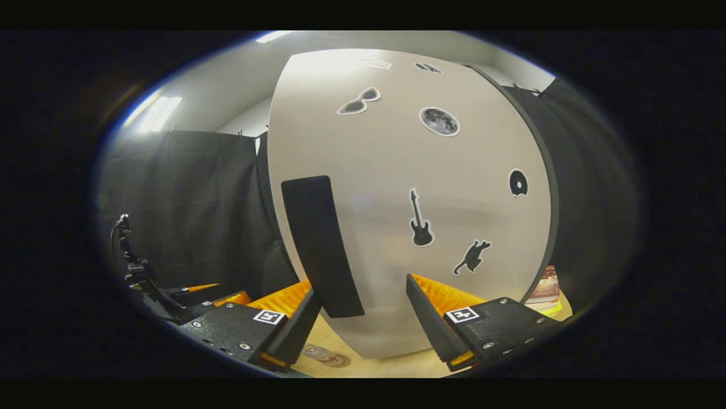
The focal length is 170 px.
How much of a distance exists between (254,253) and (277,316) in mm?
660

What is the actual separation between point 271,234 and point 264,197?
19.7 centimetres

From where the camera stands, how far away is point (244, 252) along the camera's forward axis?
516 millimetres

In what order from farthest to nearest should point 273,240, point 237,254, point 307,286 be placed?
point 273,240
point 237,254
point 307,286

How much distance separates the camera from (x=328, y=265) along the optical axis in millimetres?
120

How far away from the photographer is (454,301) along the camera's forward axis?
0.287 ft

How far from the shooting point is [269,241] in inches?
27.08

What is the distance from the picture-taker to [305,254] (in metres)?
0.116

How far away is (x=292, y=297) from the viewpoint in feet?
0.337

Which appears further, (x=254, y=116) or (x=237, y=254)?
(x=254, y=116)

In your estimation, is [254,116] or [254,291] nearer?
[254,291]

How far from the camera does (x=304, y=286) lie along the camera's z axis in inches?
4.90

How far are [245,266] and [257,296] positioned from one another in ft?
0.517

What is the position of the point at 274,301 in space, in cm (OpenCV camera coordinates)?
(-6.1, 6.4, 9.0)

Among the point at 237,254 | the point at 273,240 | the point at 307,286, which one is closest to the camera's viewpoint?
the point at 307,286

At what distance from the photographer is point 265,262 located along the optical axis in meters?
0.634

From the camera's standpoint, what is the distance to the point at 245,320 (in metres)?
0.054

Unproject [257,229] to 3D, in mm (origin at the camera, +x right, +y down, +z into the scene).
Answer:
(-463, 58, 644)

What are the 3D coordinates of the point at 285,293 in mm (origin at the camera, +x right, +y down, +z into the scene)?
(-59, 64, 106)

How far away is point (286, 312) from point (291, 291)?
3.2 centimetres

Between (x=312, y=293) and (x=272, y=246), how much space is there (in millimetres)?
690

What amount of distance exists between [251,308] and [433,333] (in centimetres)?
10.7

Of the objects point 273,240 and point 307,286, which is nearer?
point 307,286
